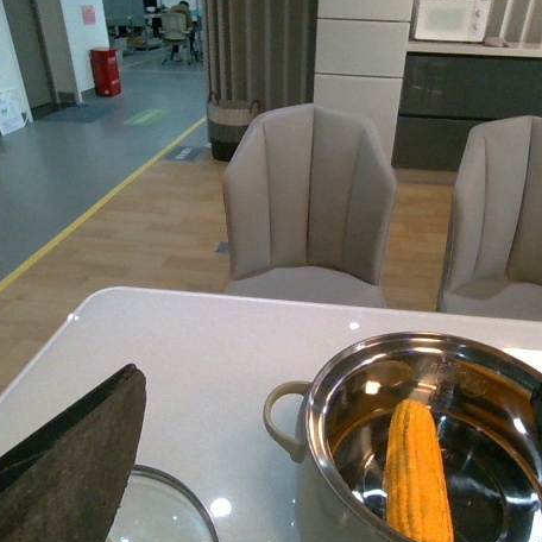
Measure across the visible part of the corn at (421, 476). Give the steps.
Real size ≈ 5.0 cm
Edges: (385, 482), (444, 473)
Size in pixels = sqrt((444 - 385)^2 + (482 - 473)^2) = 60 px
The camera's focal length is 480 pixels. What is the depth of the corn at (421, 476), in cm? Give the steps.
Depth = focal length * real size / size in pixels = 480 * 5.0 / 60 = 40.0 cm
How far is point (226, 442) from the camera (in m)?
0.535
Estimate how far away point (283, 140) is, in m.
1.314
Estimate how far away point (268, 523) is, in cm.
45.4
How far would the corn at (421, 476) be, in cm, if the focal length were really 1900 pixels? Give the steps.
Depth = focal length * real size / size in pixels = 1900 * 5.0 / 60 = 158.3 cm
